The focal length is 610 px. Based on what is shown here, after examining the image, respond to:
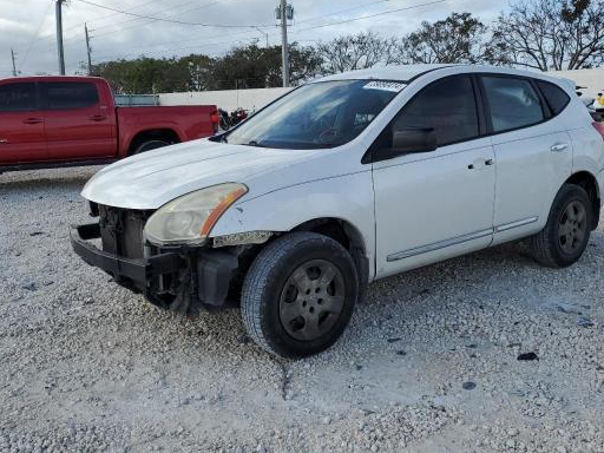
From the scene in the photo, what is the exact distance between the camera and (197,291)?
333cm

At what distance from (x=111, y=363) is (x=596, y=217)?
4.07 m

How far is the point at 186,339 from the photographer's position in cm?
385

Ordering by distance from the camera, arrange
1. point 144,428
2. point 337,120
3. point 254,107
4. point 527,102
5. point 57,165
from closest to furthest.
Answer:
point 144,428 < point 337,120 < point 527,102 < point 57,165 < point 254,107

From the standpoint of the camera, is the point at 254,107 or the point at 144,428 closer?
the point at 144,428

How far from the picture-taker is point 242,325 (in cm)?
404

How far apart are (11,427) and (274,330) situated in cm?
131

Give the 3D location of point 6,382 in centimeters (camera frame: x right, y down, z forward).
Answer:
(-158, 83, 337)

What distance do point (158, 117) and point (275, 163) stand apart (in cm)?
715

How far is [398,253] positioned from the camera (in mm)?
3833

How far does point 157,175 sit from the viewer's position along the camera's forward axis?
3.70 metres

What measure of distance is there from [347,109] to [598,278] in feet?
8.18

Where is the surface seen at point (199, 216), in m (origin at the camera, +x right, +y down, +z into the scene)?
(-0.52, -0.05, 3.20)

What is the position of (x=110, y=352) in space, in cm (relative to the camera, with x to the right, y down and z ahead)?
(-114, 75, 372)

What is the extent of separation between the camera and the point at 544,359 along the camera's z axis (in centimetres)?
347

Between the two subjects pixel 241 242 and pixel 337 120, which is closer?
pixel 241 242

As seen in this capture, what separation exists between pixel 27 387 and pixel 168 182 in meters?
1.31

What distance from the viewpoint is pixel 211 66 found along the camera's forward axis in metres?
56.6

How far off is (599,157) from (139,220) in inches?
151

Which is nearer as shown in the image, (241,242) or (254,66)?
(241,242)

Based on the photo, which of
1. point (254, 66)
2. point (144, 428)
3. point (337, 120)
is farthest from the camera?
point (254, 66)

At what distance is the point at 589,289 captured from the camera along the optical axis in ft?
15.0

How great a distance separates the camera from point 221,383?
10.8ft
